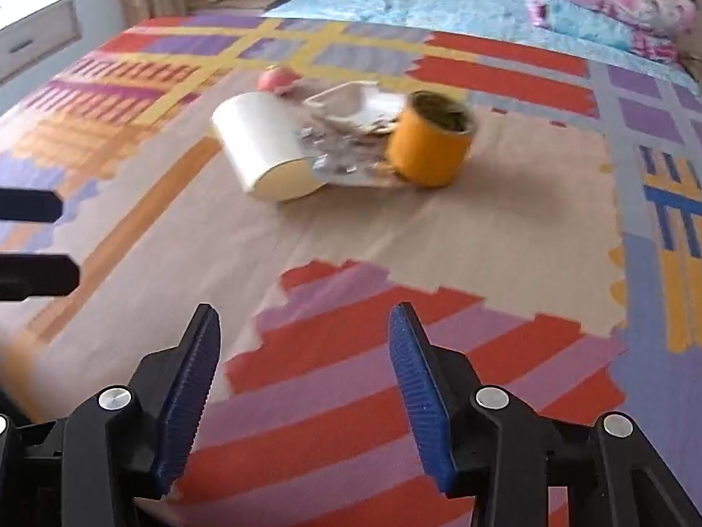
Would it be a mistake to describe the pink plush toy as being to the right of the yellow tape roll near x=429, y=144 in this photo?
yes
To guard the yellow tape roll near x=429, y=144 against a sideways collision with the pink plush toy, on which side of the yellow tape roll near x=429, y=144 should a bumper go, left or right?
left
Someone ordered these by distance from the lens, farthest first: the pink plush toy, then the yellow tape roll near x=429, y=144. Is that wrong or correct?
correct
